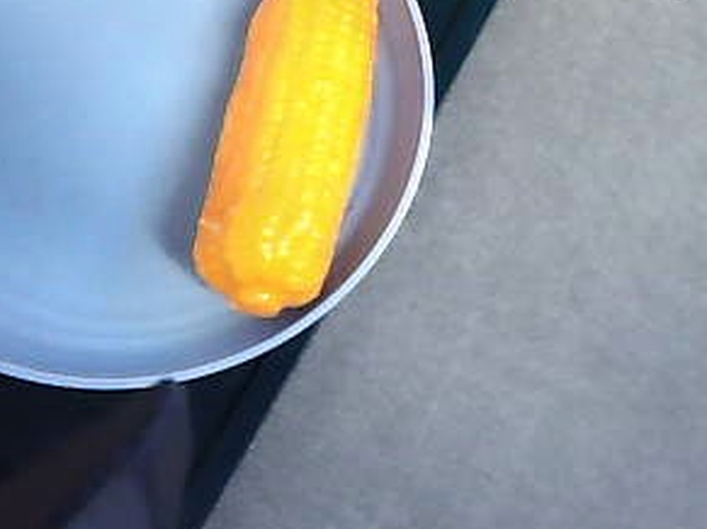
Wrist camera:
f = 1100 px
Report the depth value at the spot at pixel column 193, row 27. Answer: Roughly 40.7 centimetres
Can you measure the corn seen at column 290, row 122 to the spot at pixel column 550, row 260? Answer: Roughly 11.3 centimetres
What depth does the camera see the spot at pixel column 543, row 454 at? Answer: Roughly 39.1 centimetres
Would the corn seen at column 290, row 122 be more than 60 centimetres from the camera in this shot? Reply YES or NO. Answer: NO
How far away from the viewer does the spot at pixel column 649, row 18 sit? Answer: Roughly 42.9 centimetres
